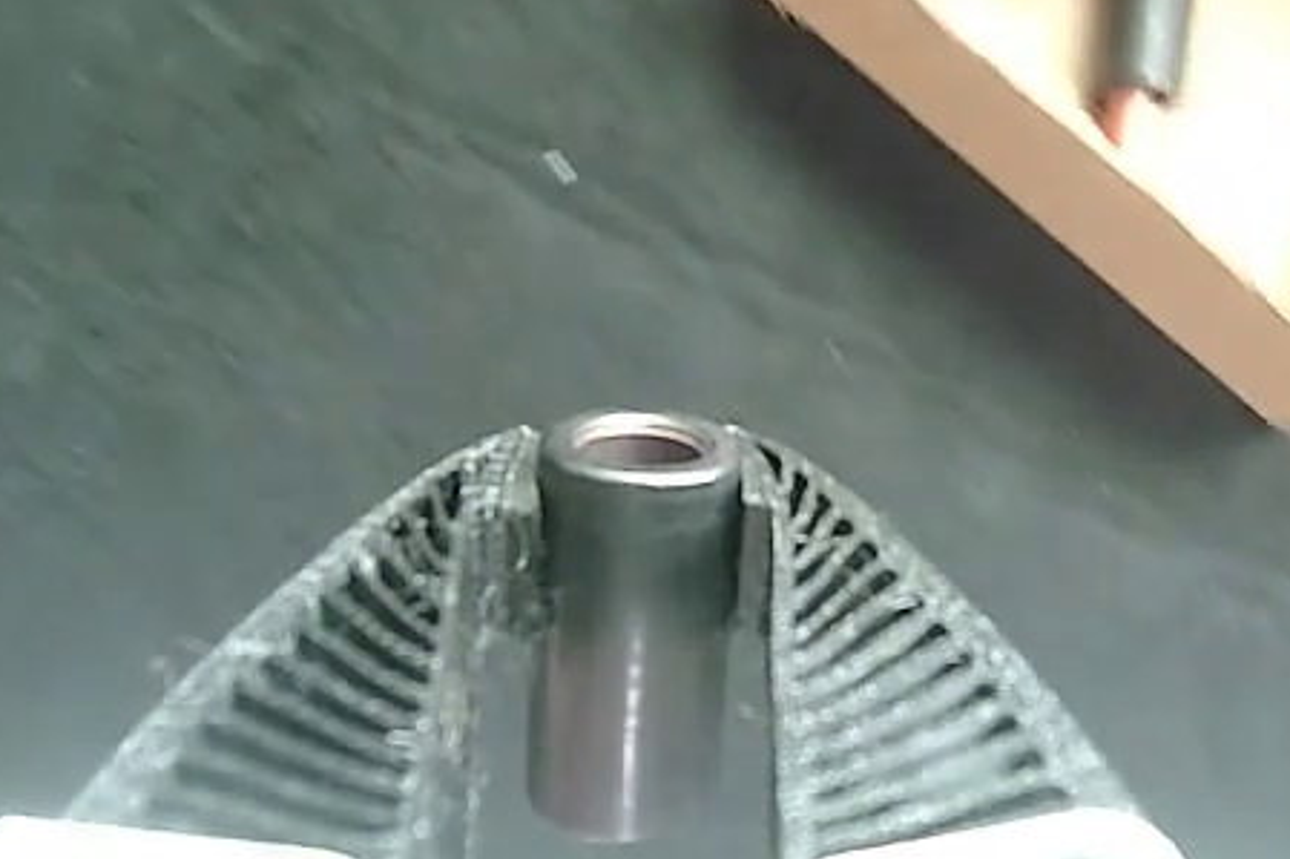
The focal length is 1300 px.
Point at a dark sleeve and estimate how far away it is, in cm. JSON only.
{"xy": [627, 665], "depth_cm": 12.1}
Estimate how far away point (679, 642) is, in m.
0.12
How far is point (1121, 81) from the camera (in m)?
0.28
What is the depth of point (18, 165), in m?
0.25
